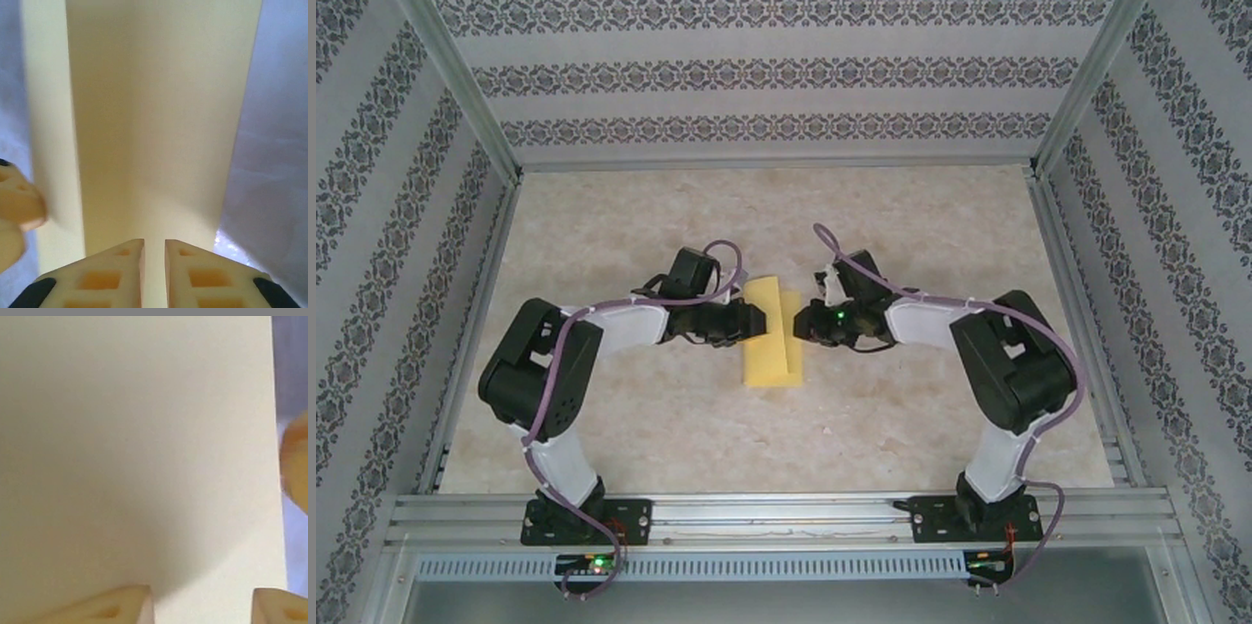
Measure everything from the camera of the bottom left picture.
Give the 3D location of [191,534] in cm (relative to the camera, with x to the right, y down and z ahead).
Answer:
(0.8, 1.4, 10.9)

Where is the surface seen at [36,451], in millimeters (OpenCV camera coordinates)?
(-21, -3, 92)

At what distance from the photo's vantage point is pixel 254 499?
0.110 metres

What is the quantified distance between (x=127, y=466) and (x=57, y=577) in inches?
0.98

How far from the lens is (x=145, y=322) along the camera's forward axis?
3.72 inches

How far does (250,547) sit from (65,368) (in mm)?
57

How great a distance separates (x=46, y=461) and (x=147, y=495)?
2.2cm

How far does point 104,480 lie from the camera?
0.098 meters

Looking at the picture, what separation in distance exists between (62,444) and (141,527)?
0.024 meters

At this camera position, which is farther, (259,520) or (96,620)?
(259,520)

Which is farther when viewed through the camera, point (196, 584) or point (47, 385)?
point (196, 584)

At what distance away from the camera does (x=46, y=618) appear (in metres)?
0.082

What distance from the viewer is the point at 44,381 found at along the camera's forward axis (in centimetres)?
9.0

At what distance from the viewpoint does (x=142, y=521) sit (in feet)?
0.340

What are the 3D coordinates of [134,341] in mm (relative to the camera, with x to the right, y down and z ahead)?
(-4, -24, 94)

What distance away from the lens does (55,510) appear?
3.78 inches

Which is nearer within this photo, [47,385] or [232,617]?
[47,385]

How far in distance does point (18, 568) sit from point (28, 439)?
0.024m

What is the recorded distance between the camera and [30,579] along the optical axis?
98mm

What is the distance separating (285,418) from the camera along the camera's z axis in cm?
18.2
